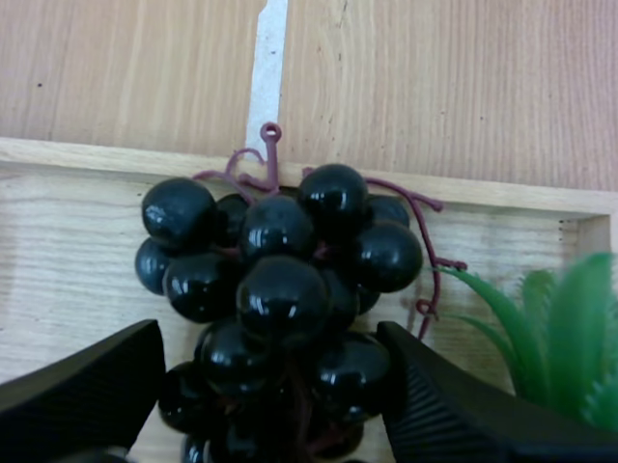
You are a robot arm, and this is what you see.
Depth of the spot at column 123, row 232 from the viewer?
0.139 metres
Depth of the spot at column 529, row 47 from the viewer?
0.154 metres
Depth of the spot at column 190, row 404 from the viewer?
0.099 metres
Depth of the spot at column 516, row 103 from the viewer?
0.152 metres
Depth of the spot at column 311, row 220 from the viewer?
0.100 metres
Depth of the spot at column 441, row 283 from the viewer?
0.138 metres
